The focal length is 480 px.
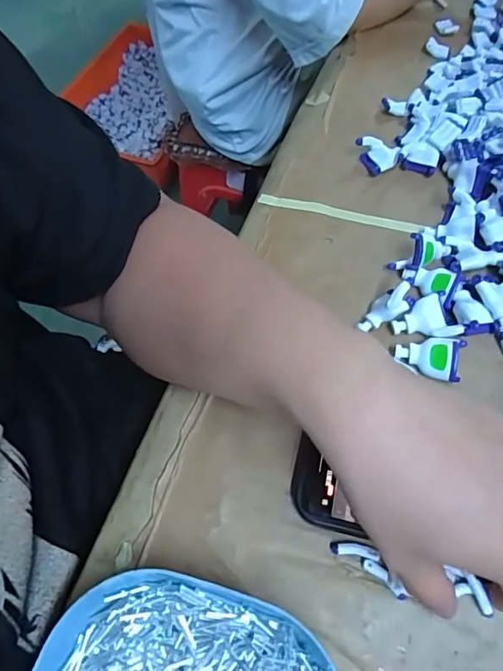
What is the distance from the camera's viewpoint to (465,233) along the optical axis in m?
0.343

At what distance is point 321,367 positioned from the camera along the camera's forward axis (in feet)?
0.700

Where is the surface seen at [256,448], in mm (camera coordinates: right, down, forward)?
(3, 68, 295)

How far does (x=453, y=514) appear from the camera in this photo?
0.622ft

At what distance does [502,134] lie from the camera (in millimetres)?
359

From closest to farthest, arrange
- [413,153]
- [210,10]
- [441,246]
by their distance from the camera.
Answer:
[441,246], [413,153], [210,10]

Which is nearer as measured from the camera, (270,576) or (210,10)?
(270,576)

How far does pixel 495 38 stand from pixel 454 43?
0.129 feet

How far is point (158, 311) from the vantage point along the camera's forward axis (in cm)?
27.2

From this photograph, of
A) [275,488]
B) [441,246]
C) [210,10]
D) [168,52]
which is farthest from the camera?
[168,52]

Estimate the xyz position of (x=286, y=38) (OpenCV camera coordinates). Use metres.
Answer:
(0.042, -0.350, 0.549)

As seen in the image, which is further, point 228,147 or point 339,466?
point 228,147

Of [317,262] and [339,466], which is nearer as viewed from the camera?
[339,466]

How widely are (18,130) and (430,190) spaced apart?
308mm

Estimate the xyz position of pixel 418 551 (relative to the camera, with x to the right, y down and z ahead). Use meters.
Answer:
(0.071, 0.091, 0.204)

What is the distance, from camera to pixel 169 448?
0.987ft

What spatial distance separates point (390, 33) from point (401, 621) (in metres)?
0.545

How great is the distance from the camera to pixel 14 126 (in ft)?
0.657

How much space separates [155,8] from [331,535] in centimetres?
74.5

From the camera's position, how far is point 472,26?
0.486 m

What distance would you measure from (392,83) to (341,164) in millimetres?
122

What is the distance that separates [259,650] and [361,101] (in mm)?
439

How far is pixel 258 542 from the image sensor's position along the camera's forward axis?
0.272 metres
